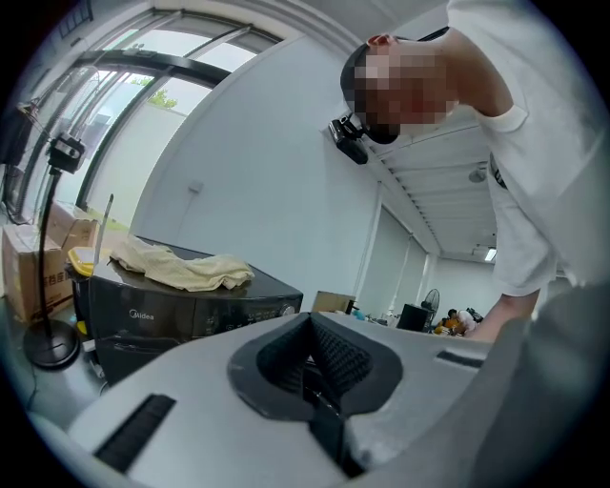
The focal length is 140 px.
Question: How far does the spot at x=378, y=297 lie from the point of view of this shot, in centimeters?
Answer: The depth is 246.4cm.

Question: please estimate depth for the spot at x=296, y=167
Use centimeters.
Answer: Close to 129.0cm.

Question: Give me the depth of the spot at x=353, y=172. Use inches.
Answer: 66.7in.

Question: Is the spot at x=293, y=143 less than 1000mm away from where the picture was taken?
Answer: No.

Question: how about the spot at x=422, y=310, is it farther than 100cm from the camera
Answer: Yes.

